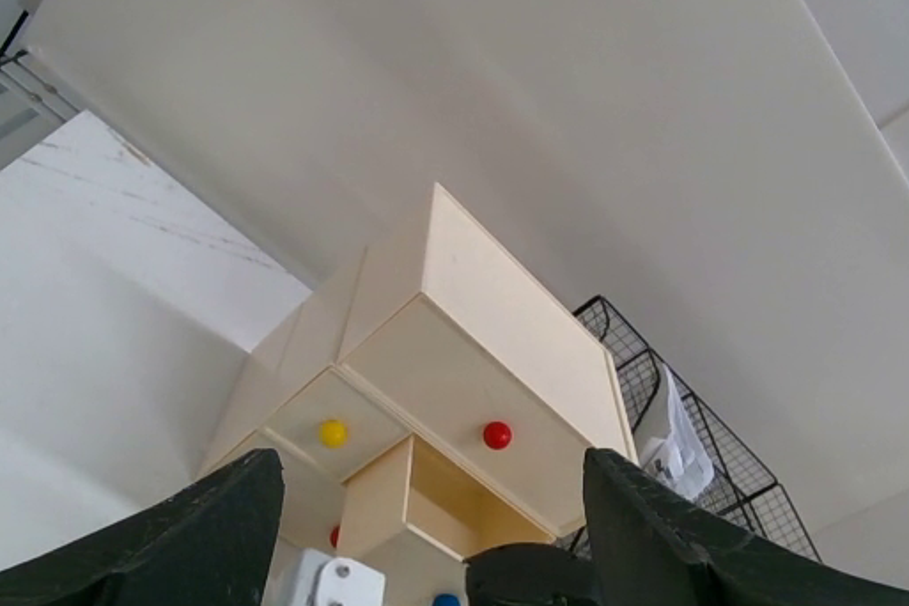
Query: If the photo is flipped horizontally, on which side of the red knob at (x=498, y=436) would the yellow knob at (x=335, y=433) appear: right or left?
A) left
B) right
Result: B)
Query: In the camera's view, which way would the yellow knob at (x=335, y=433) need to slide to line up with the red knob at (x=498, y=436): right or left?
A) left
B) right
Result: B)
